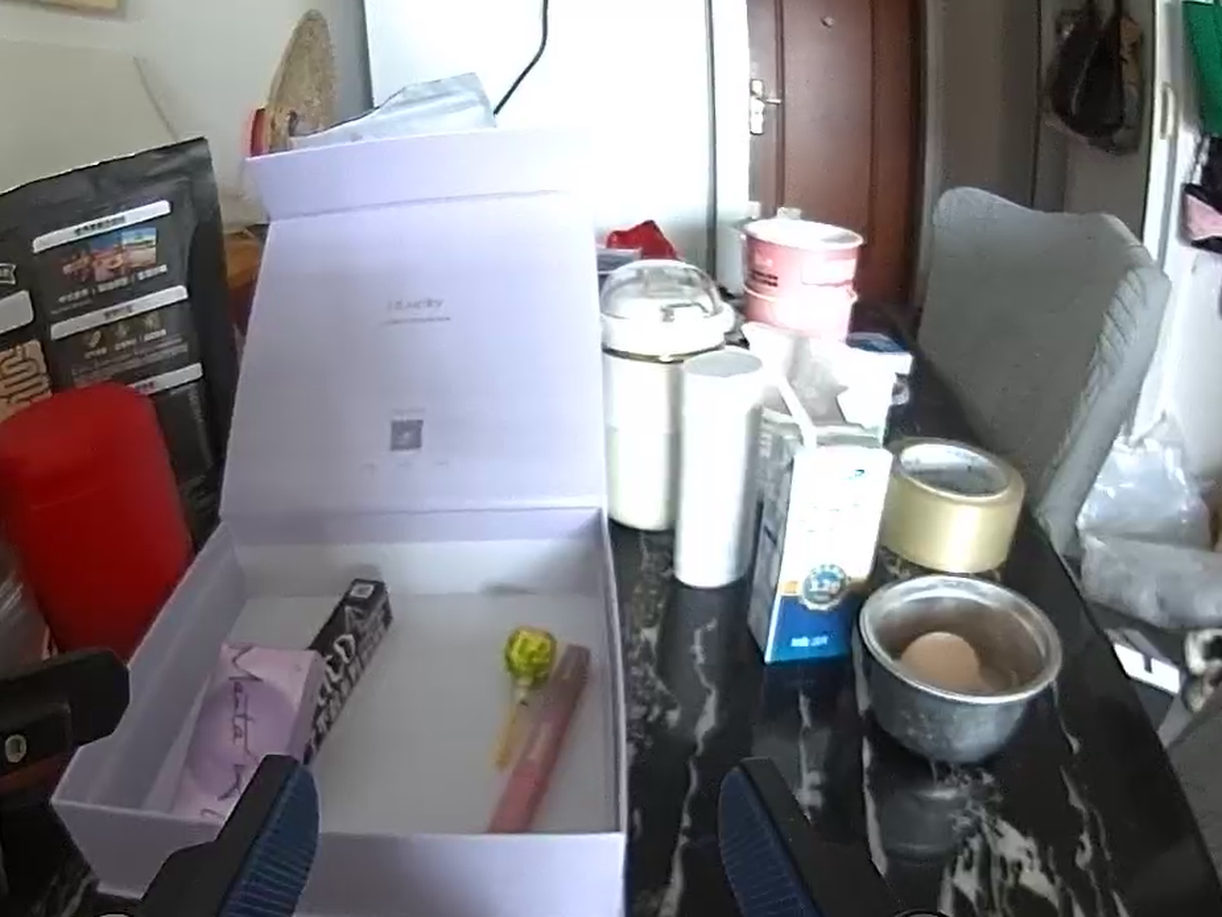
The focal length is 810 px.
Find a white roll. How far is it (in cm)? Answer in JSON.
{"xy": [722, 383], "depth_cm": 40.9}
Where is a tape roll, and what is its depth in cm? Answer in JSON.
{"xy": [949, 515], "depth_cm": 45.0}
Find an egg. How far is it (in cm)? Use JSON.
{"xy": [928, 652], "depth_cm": 35.2}
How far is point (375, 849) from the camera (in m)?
0.264
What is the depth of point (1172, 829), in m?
0.276
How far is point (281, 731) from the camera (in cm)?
32.9
